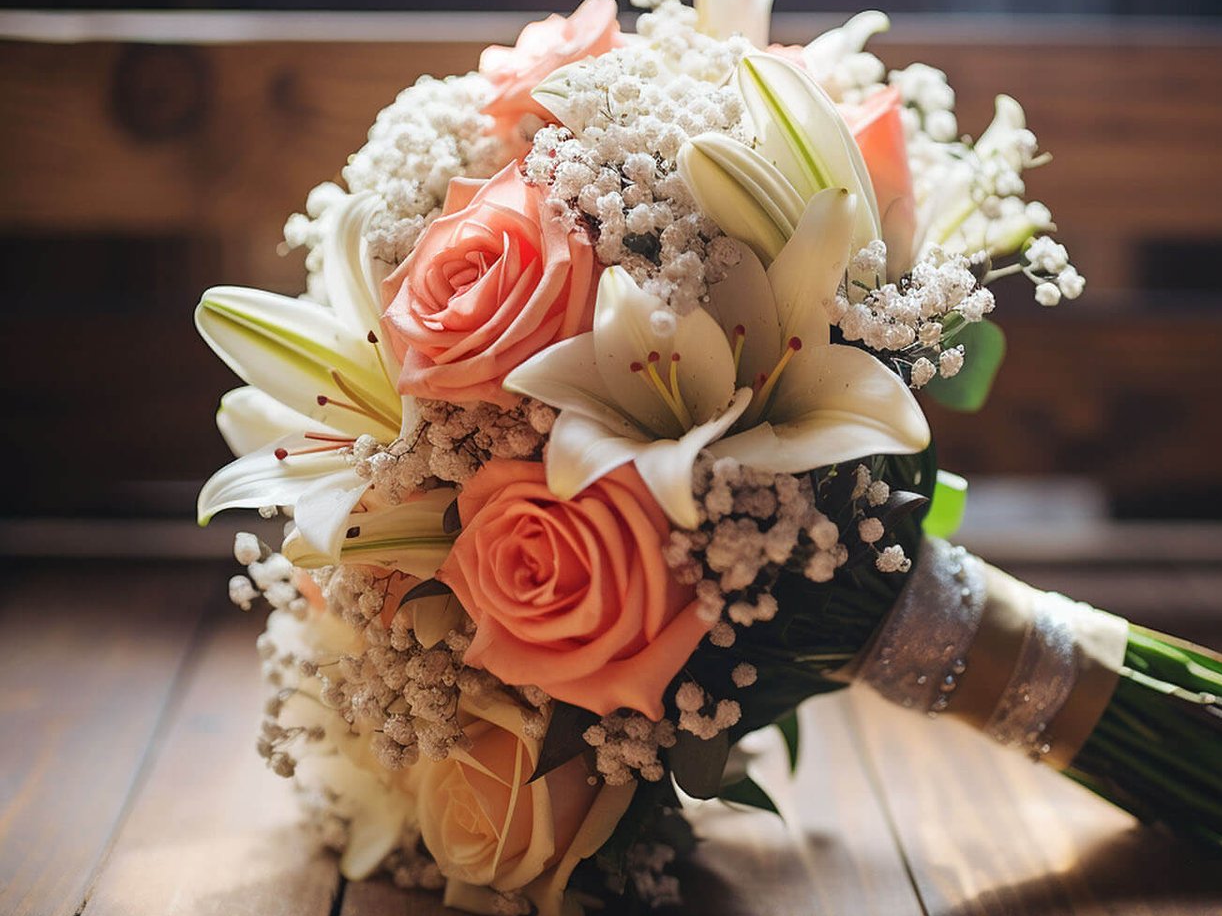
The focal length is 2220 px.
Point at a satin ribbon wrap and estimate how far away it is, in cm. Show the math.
Location: (995, 654)
Opposite edges: (887, 615), (1112, 693)
Apparent size = sqrt((1112 - 887)**2 + (693 - 615)**2) = 238 px
Actual size ~ 7.3 cm
Distance = focal length * actual size / apparent size = 2220 * 7.3 / 238 = 68.1 cm
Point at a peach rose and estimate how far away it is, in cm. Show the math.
Location: (570, 586)
Opposite edges: (468, 484), (666, 682)
Apparent size = sqrt((666 - 468)**2 + (682 - 484)**2) = 280 px
Actual size ~ 7.4 cm
Distance = focal length * actual size / apparent size = 2220 * 7.4 / 280 = 58.7 cm
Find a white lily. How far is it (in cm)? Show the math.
Location: (722, 375)
Opposite edges: (506, 387), (869, 354)
Apparent size = sqrt((869 - 506)**2 + (387 - 354)**2) = 364 px
Actual size ~ 9.7 cm
Distance = focal length * actual size / apparent size = 2220 * 9.7 / 364 = 59.2 cm
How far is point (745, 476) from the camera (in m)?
0.58
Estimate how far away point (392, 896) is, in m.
0.68
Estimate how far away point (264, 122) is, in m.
0.88
